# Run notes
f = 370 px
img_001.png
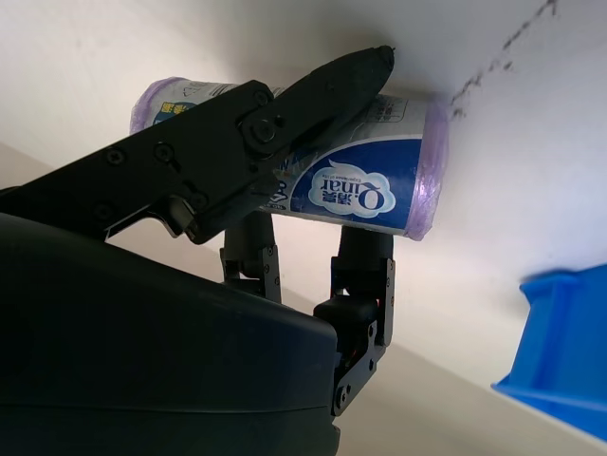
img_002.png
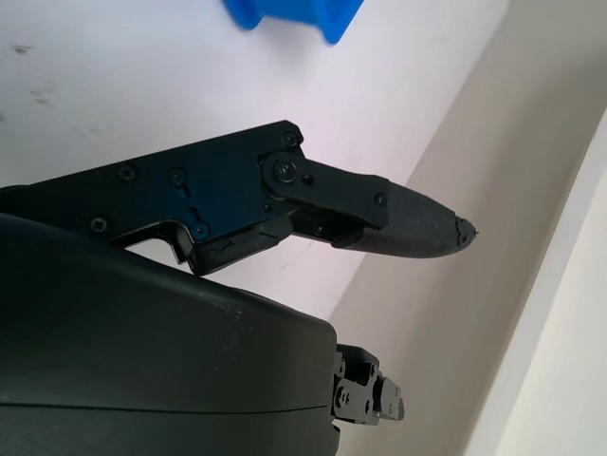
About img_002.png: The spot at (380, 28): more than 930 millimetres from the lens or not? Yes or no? no
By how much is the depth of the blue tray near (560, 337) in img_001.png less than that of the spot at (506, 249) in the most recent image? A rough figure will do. 325 millimetres
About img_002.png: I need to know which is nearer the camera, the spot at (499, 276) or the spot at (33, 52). the spot at (33, 52)
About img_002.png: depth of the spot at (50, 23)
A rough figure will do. approximately 161 millimetres
